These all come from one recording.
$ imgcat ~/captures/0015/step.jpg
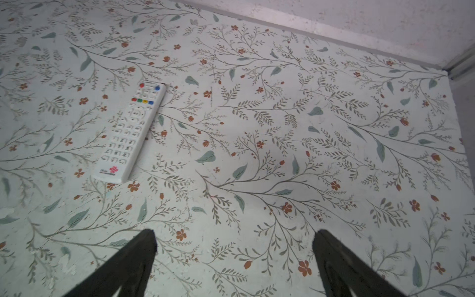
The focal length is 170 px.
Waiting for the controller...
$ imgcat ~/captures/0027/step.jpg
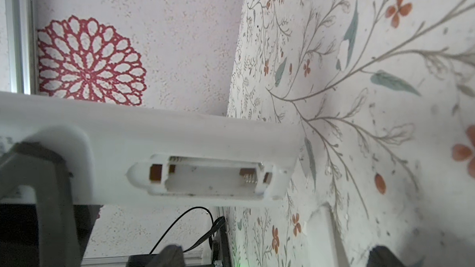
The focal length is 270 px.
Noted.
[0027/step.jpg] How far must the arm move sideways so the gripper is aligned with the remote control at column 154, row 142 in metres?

0.053 meters to the left

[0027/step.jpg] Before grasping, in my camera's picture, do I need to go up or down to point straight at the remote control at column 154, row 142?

up

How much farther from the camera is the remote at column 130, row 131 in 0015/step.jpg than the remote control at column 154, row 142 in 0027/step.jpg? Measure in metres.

0.162 meters

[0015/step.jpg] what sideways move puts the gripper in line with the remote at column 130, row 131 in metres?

0.175 meters to the left

